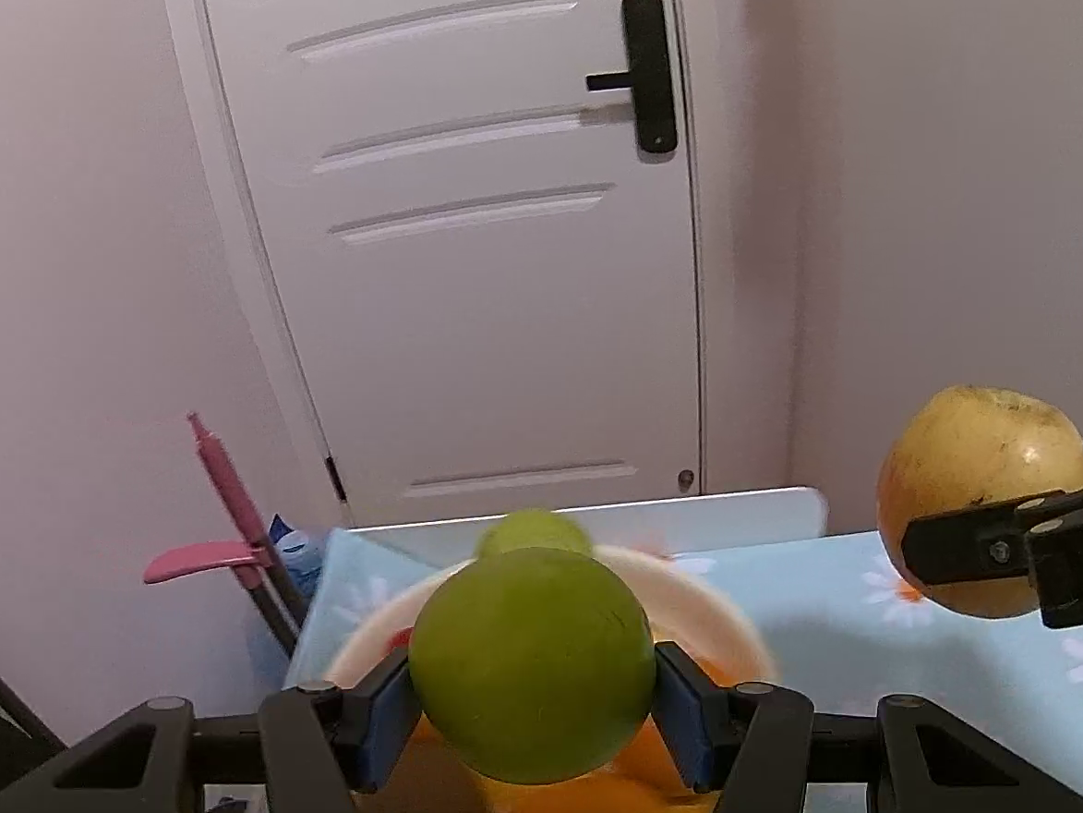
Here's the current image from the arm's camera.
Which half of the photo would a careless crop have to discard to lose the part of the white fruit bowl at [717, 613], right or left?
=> right
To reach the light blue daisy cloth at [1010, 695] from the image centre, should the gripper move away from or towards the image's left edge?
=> away from
